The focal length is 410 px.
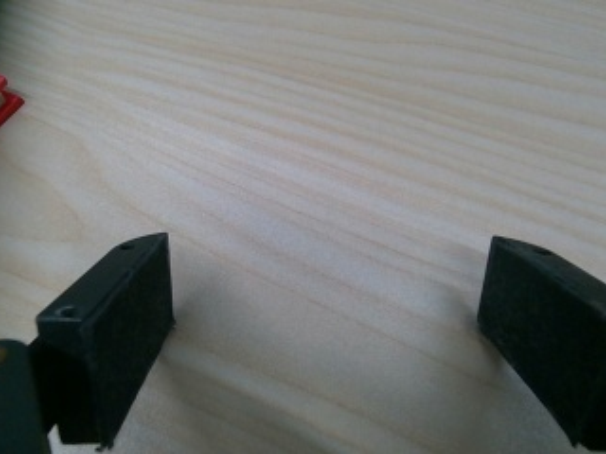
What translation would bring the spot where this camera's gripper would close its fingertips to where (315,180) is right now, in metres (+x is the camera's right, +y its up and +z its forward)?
(0.000, 0.022, 0.009)

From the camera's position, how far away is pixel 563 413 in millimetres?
69

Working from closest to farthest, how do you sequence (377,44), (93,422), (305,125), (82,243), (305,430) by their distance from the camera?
1. (93,422)
2. (305,430)
3. (82,243)
4. (305,125)
5. (377,44)

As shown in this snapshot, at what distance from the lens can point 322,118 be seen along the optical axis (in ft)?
0.44

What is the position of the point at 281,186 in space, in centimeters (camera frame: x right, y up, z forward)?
(-0.6, 1.2, 12.0)

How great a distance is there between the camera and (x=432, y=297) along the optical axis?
0.10 m

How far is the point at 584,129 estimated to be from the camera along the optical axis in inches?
5.31

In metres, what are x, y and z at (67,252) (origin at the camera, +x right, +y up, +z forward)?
(-0.063, -0.007, 0.107)

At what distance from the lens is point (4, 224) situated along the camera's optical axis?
4.33 inches

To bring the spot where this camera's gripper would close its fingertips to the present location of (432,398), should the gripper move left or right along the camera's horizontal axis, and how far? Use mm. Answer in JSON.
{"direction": "right", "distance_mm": 25}

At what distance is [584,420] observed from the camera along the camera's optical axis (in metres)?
0.07

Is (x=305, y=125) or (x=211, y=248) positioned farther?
(x=305, y=125)

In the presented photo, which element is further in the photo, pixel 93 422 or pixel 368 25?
pixel 368 25

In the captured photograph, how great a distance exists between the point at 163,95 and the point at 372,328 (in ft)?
0.33

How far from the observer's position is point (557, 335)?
0.07 meters

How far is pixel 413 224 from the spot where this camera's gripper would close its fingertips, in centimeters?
2.8

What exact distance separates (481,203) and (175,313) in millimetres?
89

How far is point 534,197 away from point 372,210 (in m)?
0.05

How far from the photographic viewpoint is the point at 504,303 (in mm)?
83

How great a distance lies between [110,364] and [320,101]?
10.5 centimetres

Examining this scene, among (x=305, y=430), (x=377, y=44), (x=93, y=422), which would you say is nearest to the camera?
(x=93, y=422)

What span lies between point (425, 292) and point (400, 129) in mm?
55

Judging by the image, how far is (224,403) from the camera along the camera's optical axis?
9.0cm

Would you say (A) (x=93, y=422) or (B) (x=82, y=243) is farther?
(B) (x=82, y=243)

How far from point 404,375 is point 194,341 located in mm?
49

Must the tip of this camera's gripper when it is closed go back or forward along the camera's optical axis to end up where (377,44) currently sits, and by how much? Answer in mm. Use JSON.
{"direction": "forward", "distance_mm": 41}

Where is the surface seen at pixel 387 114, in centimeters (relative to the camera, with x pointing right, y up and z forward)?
(2.7, 3.7, 13.6)
